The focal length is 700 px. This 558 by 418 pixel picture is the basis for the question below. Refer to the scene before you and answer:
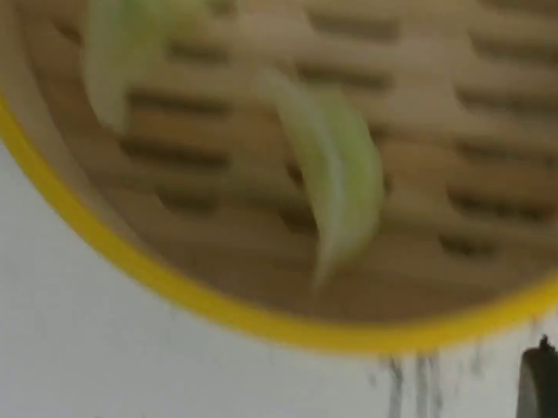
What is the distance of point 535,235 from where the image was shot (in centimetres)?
20.2

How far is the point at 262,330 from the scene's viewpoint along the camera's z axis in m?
0.183

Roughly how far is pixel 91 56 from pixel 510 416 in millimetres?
177

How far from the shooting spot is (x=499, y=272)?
20.3cm

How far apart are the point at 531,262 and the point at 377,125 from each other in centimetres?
6.2

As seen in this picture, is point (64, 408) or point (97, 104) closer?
point (97, 104)

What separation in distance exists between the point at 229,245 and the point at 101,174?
4.3 centimetres

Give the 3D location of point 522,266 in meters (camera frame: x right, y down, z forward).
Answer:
(0.072, 0.017, 0.202)

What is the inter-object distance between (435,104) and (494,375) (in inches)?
3.81

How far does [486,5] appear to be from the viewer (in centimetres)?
21.1

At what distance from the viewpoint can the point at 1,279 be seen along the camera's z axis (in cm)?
25.8

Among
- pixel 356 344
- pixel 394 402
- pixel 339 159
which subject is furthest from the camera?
pixel 394 402

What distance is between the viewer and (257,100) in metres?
0.217

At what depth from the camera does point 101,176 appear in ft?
0.712

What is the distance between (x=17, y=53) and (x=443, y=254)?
0.134 metres

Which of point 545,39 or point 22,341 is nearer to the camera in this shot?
point 545,39

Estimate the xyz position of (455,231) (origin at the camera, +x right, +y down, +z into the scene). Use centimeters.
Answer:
(5.3, 0.7, 20.7)

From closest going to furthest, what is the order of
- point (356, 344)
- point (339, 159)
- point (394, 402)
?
point (356, 344) < point (339, 159) < point (394, 402)

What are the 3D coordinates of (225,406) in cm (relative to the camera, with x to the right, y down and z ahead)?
(-1.9, 6.9, 24.6)

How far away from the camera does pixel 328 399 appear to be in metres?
0.242

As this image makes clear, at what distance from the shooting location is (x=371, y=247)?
0.209 m

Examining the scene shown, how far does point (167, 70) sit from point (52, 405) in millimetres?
123
